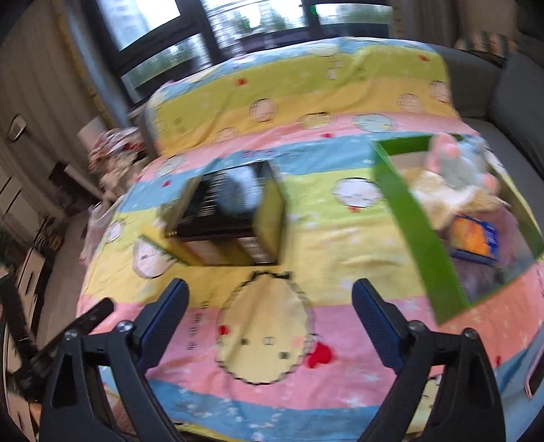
The distance of the green-walled box located at (413, 231) from the spot at pixel (198, 215) is about 0.268 m.
The distance of the spot at pixel (437, 132) from the spot at pixel (143, 200) is about 0.765 m.
The distance of the spot at pixel (221, 82) from the spot at pixel (343, 335) is about 0.663 m.
The distance of the spot at pixel (404, 72) from the spot at pixel (255, 114) is about 0.463 m.
The depth of the green-walled box located at (413, 231) is 0.224 m.
The scene depth at the spot at pixel (437, 132) is 0.384 m.
Out of the spot at pixel (343, 335) and the spot at pixel (143, 200), closest to the camera is the spot at pixel (343, 335).
The estimated depth of the spot at pixel (404, 72) from the camera is 0.421 m.
